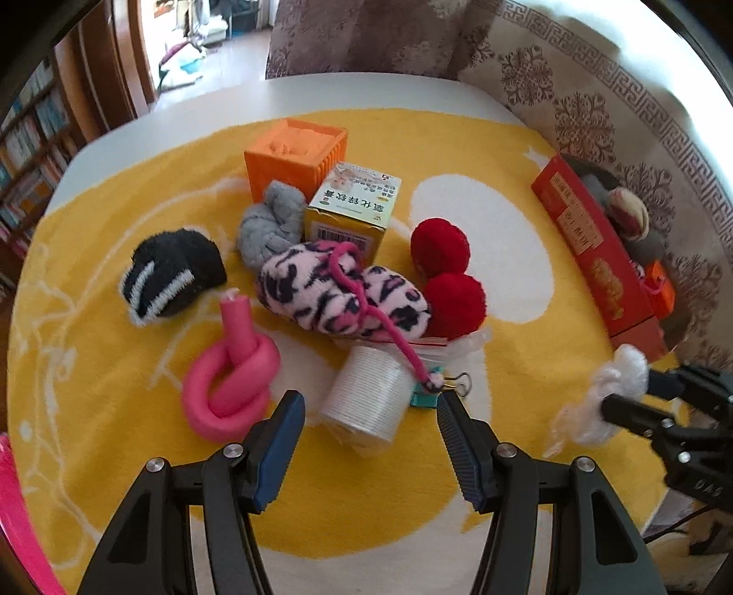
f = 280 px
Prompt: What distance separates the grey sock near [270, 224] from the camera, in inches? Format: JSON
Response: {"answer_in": 5.9}

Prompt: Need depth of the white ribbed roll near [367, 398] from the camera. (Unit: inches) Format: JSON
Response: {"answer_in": 4.7}

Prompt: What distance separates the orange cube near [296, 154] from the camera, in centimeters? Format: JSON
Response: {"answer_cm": 15.2}

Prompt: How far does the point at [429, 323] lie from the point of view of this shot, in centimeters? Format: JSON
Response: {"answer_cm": 15.3}

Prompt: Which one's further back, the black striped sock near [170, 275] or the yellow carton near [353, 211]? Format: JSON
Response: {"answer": "yellow carton"}

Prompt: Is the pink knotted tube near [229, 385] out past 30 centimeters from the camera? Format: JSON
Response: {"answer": false}

